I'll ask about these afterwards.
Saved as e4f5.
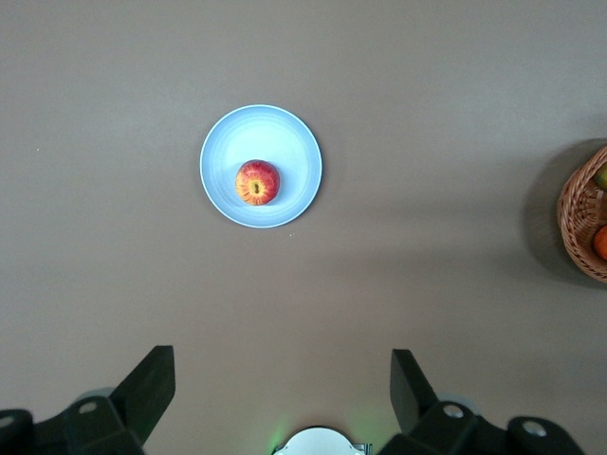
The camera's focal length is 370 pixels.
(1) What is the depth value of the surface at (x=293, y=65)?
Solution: 589 millimetres
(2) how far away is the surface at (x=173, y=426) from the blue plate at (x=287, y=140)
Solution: 605 millimetres
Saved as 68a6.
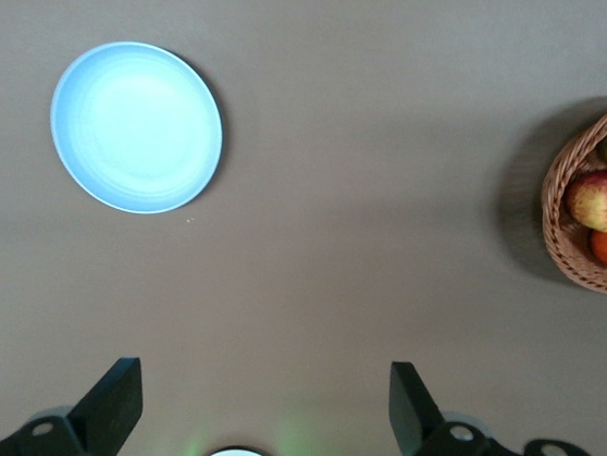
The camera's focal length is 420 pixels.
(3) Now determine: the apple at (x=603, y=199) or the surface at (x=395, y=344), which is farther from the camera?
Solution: the surface at (x=395, y=344)
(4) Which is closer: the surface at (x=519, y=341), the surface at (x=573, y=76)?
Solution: the surface at (x=573, y=76)
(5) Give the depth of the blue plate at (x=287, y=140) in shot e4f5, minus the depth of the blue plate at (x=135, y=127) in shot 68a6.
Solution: 101 millimetres
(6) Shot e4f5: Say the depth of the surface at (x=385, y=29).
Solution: 576 millimetres
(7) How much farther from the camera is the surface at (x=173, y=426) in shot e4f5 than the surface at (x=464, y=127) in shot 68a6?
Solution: 207 millimetres
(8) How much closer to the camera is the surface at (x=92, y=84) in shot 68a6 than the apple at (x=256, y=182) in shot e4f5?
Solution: 80 millimetres
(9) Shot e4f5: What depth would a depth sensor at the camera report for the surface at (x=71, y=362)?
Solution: 703 millimetres
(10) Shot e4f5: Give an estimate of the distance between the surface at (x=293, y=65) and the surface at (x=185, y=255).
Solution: 372 millimetres
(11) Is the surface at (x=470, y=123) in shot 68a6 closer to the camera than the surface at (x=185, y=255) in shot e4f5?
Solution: yep
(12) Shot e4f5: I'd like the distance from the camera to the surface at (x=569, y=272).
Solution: 653 millimetres
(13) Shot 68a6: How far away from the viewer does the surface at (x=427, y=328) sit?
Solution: 616 millimetres
